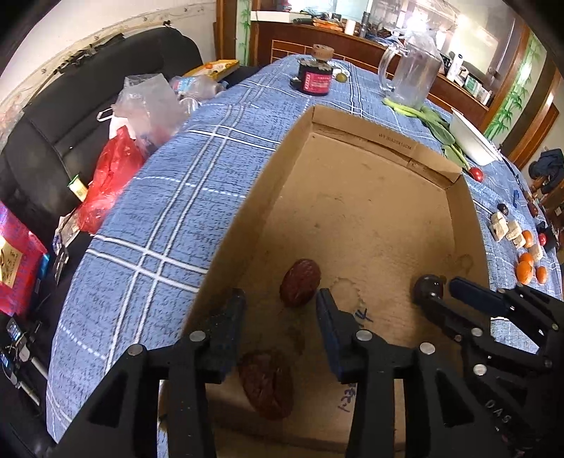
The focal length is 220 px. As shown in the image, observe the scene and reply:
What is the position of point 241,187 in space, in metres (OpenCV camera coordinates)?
(-0.035, -0.043, 0.183)

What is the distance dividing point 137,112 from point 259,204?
0.561 m

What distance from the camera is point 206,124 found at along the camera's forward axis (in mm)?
219

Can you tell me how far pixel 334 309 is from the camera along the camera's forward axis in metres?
0.096

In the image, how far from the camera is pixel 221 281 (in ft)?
0.394

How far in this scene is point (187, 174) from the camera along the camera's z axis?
17.9 centimetres

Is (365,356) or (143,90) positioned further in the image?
(143,90)

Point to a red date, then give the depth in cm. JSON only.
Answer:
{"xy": [300, 287], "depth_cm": 12.7}

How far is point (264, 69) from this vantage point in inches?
13.40

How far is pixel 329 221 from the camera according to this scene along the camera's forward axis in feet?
0.567

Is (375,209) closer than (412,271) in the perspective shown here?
No

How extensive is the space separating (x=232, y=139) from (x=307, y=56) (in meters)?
0.461

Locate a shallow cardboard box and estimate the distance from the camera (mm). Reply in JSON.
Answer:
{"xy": [363, 197], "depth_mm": 190}

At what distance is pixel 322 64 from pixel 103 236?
0.370 metres

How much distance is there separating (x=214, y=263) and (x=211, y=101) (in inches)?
10.09

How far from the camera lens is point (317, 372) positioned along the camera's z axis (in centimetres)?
11.5

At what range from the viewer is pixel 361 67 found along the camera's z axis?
2.211ft

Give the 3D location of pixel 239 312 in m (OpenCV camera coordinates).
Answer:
(-0.020, 0.036, 0.097)

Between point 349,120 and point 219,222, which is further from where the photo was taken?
point 349,120

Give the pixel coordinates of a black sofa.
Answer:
(71,116)
